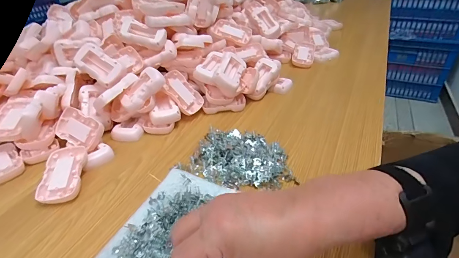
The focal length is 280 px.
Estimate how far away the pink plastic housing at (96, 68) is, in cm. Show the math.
Edges: (78, 50), (119, 80)
Actual size ≈ 9.3 cm
Size in pixels = √((119 − 78)² + (80 − 50)²) = 51 px
Distance from the camera = focal length × actual size ÷ size in pixels = 280 × 9.3 ÷ 51 = 51.1 cm
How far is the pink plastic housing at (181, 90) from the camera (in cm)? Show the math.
Edges: (166, 73), (198, 111)
Actual size ≈ 9.6 cm
Size in pixels = √((198 − 166)² + (111 − 73)²) = 50 px
Distance from the camera = focal length × actual size ÷ size in pixels = 280 × 9.6 ÷ 50 = 53.8 cm
